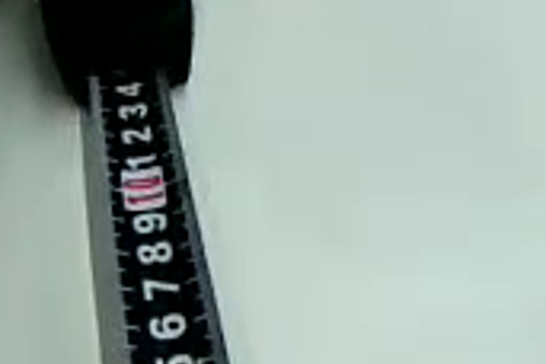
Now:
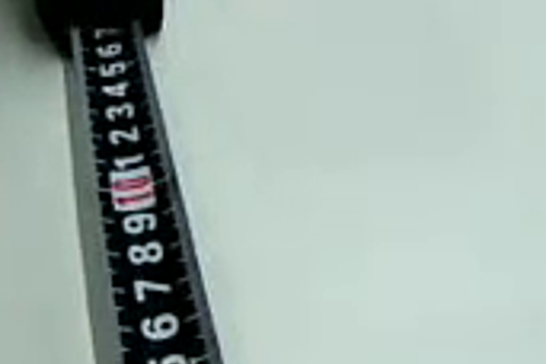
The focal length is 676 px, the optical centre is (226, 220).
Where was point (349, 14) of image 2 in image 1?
[368, 50]
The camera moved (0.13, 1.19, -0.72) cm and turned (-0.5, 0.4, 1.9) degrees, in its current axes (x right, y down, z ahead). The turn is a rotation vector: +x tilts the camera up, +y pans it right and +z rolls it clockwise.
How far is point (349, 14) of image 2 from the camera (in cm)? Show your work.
Match in image 1: (368, 50)
Lens distortion: too large to triangulate
Estimated depth ≈ 22.8 cm
